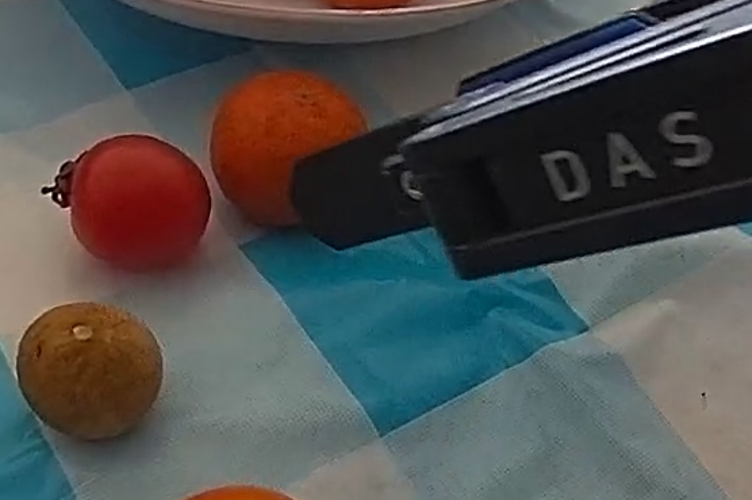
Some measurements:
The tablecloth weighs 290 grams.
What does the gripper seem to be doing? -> Reaching for an orange fruit
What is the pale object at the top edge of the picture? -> A plate or shallow bowl
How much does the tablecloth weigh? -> The tablecloth weighs 290 grams.
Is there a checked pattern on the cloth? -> Yes, it is checked
how far is it the dull olive-brown fruit at (x=89, y=369) to the glossy red fruit at (x=142, y=196) -> 4 cm
Any idea how wide the dull olive-brown fruit at (x=89, y=369) is? -> 3 cm
Determine the physical width of the glossy red fruit at (x=142, y=196). -> 3 cm
